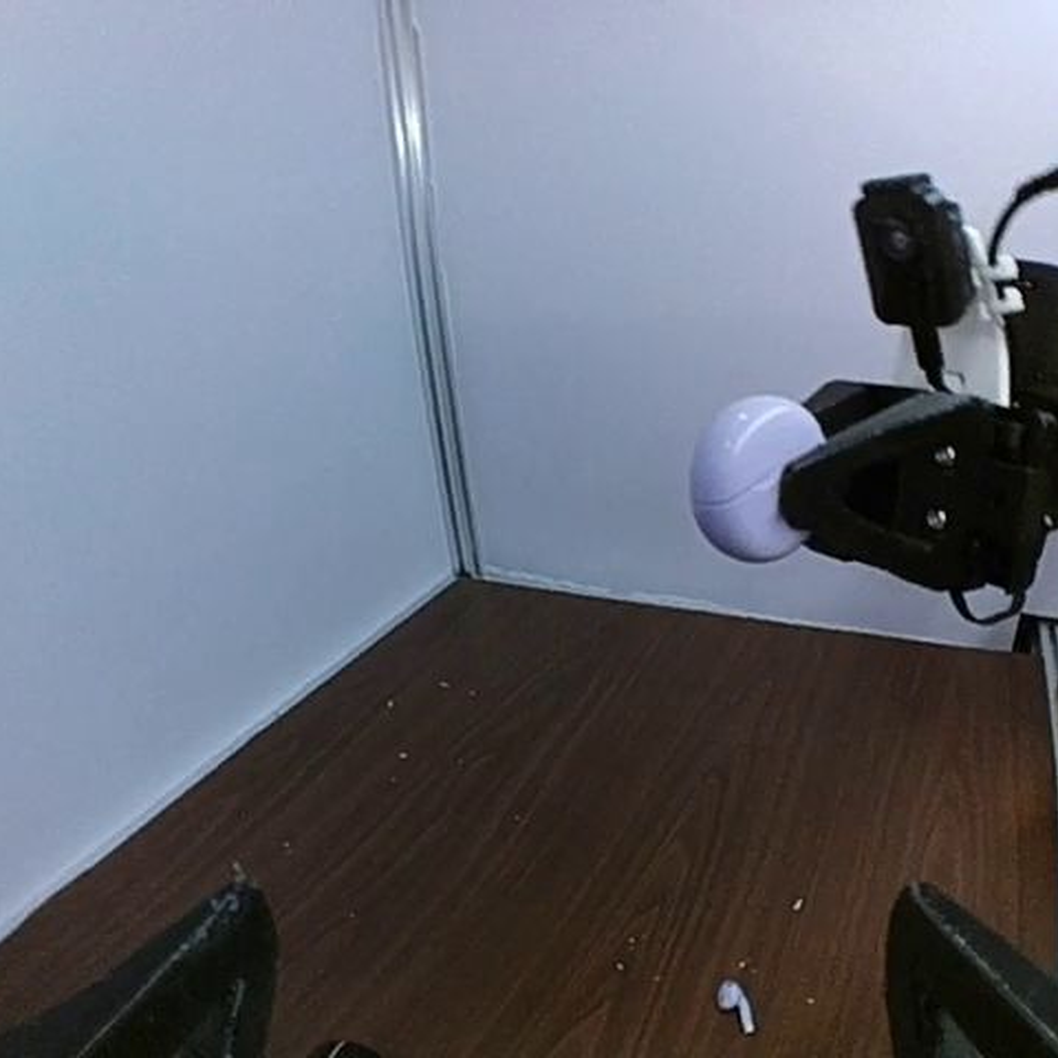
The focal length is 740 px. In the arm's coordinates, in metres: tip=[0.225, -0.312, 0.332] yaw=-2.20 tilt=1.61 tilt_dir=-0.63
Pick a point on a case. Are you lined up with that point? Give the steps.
Case: at (739, 477)
Going straight down, the gripper lands: below the image
Gap right in the image ≈ 0.045 m
Gap up in the image ≈ 0.125 m
Image right, in the arm's axes = (cos(yaw), sin(yaw)) = (cos(-2.20), sin(-2.20)) = (-0.589, -0.808)
Image up, in the arm's axes = (-sin(yaw), cos(yaw)) = (0.808, -0.589)
Move = gap right · image right + gap up · image up = 0.045 · (-0.589, -0.808) + 0.125 · (0.808, -0.589) = (0.074, -0.110) m
New position = tip + move = (0.225, -0.312) + (0.074, -0.110) = (0.299, -0.422) m
Length of the move = √(0.074² + (-0.110)²) = 0.133 m
Lined up (within 0.02 m)? 0.133 ≥ 0.02, so no
